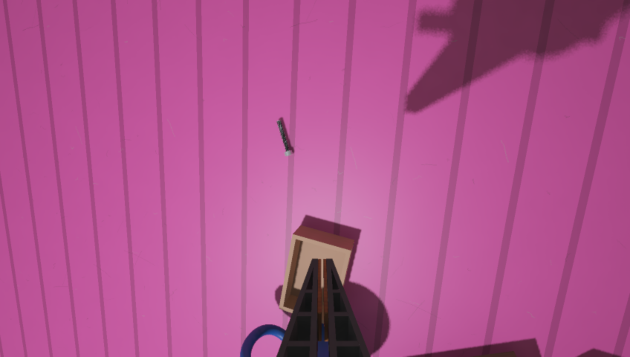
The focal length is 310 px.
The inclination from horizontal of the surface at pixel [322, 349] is 87 deg.
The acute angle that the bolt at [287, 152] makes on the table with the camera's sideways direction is 73 deg.
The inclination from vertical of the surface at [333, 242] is 1 deg.
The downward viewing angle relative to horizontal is 73 deg.
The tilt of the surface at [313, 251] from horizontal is 0 deg.
